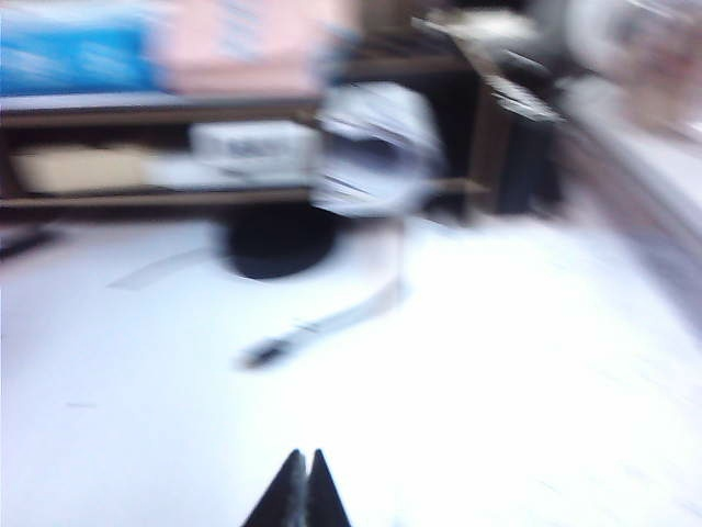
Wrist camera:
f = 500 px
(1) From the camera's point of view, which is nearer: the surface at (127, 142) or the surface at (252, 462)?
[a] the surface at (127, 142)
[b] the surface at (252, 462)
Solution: b
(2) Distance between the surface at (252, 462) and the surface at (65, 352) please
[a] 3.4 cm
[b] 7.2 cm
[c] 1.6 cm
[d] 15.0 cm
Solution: d
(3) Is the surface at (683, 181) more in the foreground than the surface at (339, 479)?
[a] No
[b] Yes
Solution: a
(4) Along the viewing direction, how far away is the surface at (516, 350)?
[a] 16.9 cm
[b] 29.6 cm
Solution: b
